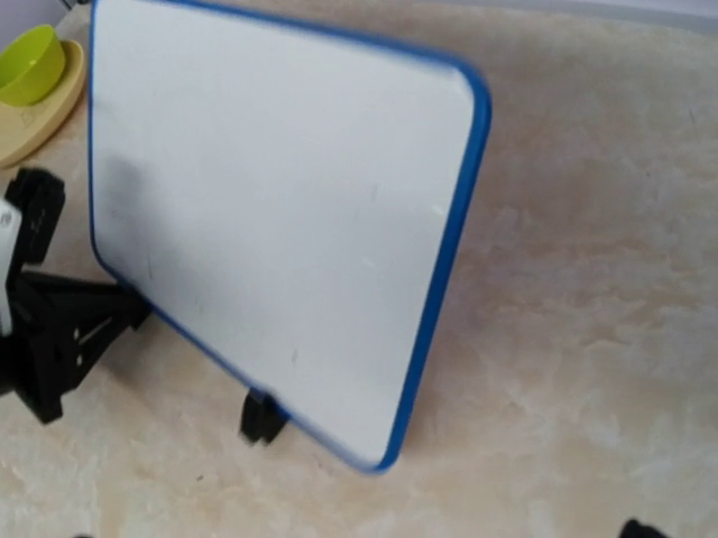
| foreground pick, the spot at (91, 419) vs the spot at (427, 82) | the spot at (427, 82) |
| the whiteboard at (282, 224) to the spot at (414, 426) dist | 13.4 centimetres |
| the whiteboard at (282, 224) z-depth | 29.1 centimetres |
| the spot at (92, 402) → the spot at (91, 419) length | 1.3 centimetres |
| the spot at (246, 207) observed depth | 30.6 centimetres |
